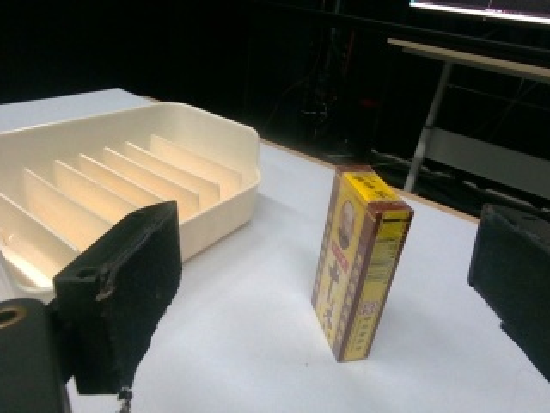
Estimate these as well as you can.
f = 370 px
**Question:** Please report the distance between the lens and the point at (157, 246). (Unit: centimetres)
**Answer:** 8.1

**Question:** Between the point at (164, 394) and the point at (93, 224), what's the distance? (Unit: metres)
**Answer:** 0.128

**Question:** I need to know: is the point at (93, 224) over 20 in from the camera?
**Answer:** no

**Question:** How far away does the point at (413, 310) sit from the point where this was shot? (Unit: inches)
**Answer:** 12.0

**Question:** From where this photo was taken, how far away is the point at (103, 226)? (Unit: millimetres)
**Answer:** 267

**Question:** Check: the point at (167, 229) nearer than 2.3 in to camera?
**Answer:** no

